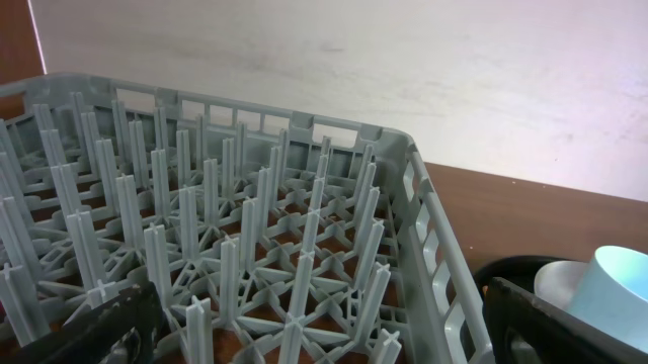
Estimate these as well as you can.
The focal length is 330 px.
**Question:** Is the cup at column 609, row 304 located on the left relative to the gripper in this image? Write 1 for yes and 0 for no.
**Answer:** 0

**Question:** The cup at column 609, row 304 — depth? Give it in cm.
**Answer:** 26.1 cm.

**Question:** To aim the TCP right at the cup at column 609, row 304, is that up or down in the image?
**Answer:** Down.

